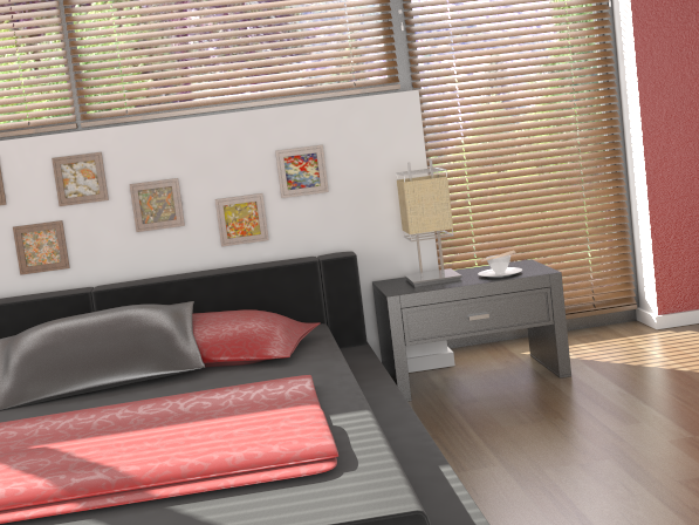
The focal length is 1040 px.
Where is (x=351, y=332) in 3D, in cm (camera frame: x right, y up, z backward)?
(1, -29, -428)

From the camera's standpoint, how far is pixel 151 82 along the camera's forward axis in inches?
178

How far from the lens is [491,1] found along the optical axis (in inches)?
183

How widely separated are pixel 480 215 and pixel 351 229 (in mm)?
696

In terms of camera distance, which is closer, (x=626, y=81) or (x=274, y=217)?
(x=274, y=217)

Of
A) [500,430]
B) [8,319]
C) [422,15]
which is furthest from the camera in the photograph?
[422,15]

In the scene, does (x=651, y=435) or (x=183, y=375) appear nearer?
(x=651, y=435)

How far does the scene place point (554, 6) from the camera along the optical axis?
4666 millimetres

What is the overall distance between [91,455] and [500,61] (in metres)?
2.77

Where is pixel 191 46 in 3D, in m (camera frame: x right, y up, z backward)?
(-0.69, 0.94, -4.51)

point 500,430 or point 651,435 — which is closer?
point 651,435

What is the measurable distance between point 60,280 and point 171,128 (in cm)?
78

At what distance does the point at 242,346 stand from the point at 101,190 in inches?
41.8

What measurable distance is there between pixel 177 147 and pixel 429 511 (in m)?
2.27

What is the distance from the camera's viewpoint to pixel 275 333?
3724mm

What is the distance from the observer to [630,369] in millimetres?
4143

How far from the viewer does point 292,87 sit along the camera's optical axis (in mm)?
4638

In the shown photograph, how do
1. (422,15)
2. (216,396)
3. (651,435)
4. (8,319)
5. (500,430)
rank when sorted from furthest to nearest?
(422,15)
(8,319)
(500,430)
(651,435)
(216,396)

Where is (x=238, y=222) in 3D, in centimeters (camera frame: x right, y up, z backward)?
(-47, 17, -435)

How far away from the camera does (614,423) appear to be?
139 inches

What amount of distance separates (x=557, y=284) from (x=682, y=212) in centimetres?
96

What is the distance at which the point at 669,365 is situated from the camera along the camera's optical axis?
414 cm

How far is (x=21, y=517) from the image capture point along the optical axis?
2.38 meters
